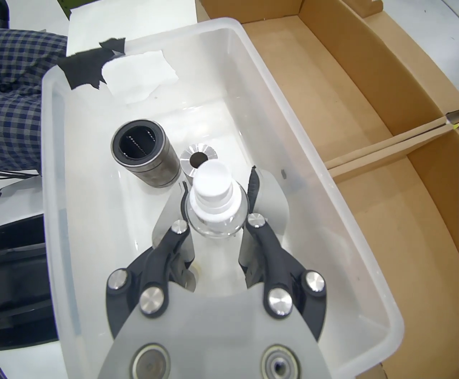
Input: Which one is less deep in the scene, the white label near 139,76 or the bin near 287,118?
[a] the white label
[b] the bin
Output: [b] the bin
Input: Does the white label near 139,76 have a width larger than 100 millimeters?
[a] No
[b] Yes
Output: [a] No
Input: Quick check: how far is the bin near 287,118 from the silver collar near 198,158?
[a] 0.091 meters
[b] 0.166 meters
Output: [a] 0.091 meters
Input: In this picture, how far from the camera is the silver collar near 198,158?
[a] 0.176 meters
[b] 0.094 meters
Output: [a] 0.176 meters
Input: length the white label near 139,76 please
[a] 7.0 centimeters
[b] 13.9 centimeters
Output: [a] 7.0 centimeters
